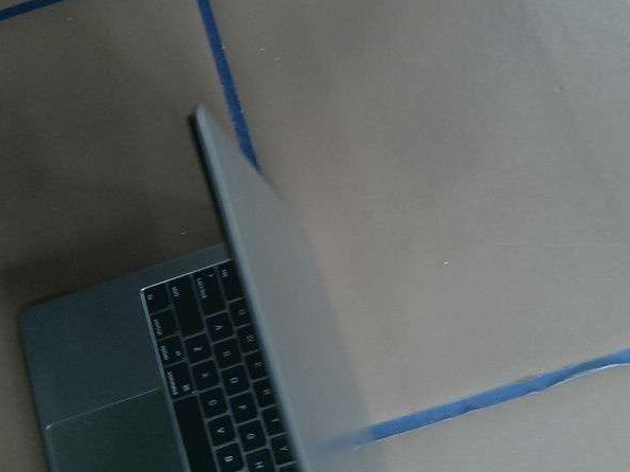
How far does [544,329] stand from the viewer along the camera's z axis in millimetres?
343

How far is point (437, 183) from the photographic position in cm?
36.6

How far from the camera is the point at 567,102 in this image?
37.2 centimetres

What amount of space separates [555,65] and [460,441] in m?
0.286

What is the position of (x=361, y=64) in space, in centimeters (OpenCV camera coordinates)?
(3.6, -13.5, 38.6)

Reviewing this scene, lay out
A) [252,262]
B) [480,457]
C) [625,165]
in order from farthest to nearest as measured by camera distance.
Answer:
1. [625,165]
2. [480,457]
3. [252,262]

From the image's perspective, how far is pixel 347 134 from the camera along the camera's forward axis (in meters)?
0.377

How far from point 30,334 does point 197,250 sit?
5.40 inches

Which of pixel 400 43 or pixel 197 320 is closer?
pixel 197 320

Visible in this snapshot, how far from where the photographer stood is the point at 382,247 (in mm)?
360

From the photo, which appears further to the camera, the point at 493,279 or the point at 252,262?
the point at 493,279

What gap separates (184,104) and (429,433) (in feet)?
0.996

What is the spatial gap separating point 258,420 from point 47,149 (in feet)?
0.873

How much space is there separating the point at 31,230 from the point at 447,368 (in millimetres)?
327

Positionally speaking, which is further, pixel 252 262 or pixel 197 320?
pixel 197 320

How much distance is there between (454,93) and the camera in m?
0.378

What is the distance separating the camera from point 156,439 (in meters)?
0.338

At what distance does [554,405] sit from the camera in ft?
1.096

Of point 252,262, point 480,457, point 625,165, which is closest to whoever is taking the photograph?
point 252,262

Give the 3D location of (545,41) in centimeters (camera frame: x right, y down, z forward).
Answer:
(17.8, -15.0, 38.2)

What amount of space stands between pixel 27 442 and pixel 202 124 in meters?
0.316

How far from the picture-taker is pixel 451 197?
1.193 feet

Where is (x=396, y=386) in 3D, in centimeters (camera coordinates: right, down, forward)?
(5.6, 10.4, 34.2)
